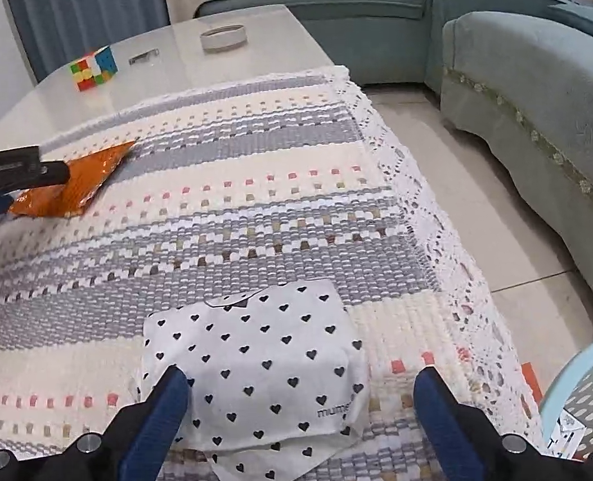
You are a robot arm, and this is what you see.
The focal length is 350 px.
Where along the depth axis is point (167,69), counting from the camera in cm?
Maybe 42cm.
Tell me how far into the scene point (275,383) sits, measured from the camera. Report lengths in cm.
10cm.
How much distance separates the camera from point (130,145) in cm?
Its depth is about 24cm.
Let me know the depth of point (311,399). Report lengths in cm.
Looks like 10cm.
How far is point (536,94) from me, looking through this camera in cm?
54cm.
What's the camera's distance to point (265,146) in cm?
The depth is 22cm.
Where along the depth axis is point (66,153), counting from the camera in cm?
Its depth is about 28cm.
